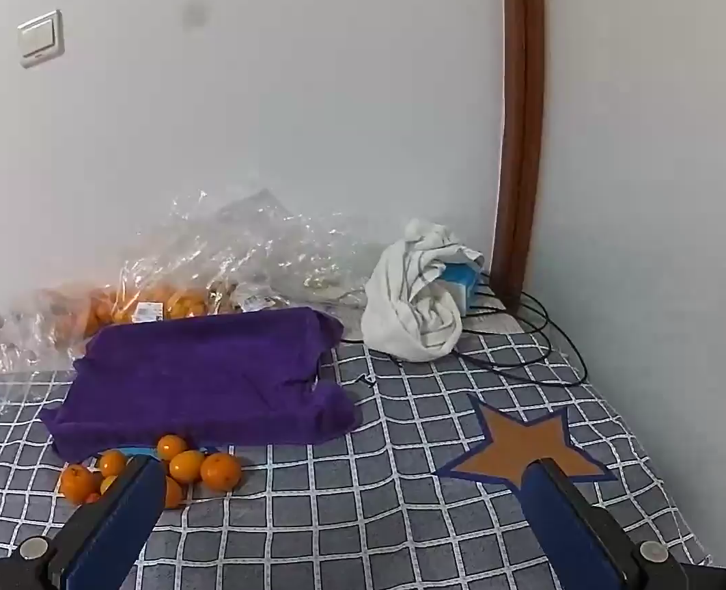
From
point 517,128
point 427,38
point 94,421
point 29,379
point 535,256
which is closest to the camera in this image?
point 94,421

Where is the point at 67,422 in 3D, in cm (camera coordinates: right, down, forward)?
(-34.9, 14.2, 39.2)

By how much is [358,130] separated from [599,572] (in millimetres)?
682

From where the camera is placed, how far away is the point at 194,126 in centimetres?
60.1

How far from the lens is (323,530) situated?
33.7 centimetres

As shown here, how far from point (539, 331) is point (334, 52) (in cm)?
54.5

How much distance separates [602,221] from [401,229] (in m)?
0.35

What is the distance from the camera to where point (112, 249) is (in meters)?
0.66

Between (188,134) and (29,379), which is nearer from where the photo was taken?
(29,379)

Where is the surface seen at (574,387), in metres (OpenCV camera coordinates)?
(0.286, 0.117, 0.508)

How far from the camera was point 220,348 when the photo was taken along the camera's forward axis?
567mm

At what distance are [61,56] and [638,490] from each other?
1.01 metres

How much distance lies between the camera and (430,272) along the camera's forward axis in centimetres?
57.1

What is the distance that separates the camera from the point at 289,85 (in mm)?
603

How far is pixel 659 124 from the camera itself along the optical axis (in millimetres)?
378

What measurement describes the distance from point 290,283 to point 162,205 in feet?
0.86

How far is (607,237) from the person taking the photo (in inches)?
20.38

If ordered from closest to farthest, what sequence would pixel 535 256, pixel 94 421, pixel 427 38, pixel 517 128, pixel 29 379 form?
1. pixel 94 421
2. pixel 29 379
3. pixel 427 38
4. pixel 517 128
5. pixel 535 256

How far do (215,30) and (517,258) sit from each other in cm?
65.9

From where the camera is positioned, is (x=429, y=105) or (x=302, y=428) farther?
(x=429, y=105)

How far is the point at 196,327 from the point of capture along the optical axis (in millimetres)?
577

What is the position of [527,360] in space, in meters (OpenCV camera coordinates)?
(0.230, 0.087, 0.552)
